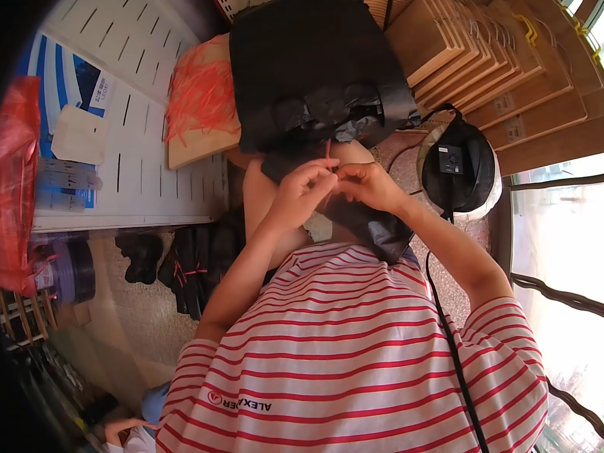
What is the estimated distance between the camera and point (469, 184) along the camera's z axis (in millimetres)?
485

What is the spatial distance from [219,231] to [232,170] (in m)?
0.334

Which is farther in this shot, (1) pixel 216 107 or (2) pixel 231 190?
(2) pixel 231 190

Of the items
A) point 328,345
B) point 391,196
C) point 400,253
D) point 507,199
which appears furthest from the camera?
point 507,199

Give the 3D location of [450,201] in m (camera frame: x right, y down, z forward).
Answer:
(0.391, -0.065, 0.522)

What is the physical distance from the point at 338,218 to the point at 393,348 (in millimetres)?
272

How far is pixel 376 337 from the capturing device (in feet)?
0.645

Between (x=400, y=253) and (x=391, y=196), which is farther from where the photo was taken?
(x=400, y=253)

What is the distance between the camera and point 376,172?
350 millimetres

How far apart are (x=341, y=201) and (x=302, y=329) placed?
0.252 m

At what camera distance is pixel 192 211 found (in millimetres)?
696

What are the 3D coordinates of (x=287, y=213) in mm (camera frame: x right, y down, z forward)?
(-20, -19, 334)

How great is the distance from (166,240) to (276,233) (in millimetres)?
959

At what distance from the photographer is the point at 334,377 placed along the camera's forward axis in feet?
0.556

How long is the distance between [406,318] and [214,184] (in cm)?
84.7

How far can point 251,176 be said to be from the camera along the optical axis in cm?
48.3

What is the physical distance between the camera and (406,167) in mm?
868

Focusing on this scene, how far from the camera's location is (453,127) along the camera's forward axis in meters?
0.498

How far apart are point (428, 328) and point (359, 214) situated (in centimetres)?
25.0

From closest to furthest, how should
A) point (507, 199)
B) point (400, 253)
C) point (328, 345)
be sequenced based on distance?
point (328, 345), point (400, 253), point (507, 199)

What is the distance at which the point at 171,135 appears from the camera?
52.9cm

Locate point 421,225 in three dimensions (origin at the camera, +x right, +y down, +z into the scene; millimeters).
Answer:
(192, -2, 341)
